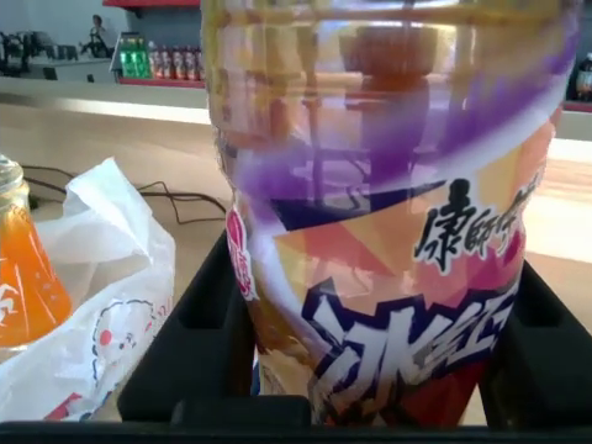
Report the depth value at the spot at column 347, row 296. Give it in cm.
About 6.7 cm.

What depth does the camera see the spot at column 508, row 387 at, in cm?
About 7.4 cm.

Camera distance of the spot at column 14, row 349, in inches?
About 14.4 in.

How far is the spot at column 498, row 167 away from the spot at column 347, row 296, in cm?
About 3.2 cm.

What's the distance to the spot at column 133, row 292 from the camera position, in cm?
About 32.6 cm.

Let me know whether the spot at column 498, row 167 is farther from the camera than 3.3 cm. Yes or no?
Yes.

